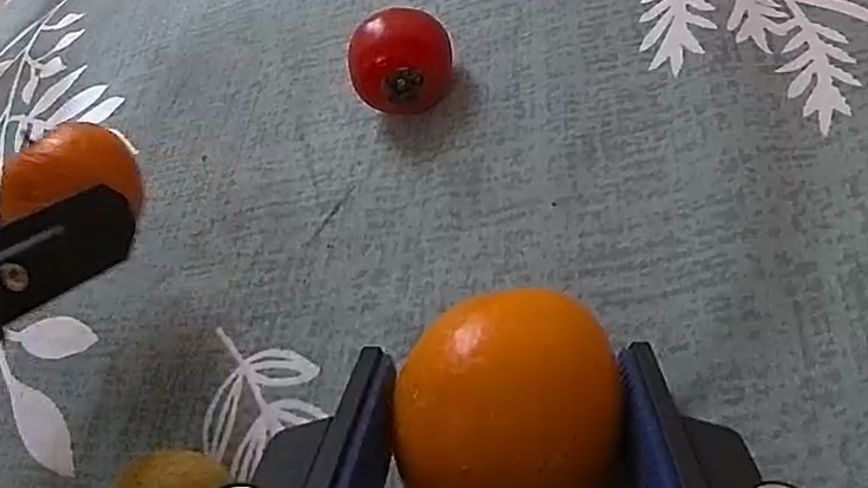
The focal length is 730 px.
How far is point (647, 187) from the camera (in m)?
0.15
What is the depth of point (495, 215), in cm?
16.4
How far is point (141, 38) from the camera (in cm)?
29.7
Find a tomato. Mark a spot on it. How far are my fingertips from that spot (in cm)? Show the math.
Where the fingertips would meet: pixel (511, 380), depth ≈ 12.9 cm
Tomato: pixel (400, 59), depth ≈ 18.7 cm
Ahead = object depth − fingertip depth = 18.7 − 12.9 = 5.8 cm
Right of the fingertips ≈ -2.8 cm
Down from the fingertips ≈ -6.8 cm
Distance = √(ahead² + right² + down²) = √(5.8² + (-2.8)² + (-6.8)²) = 9.4 cm
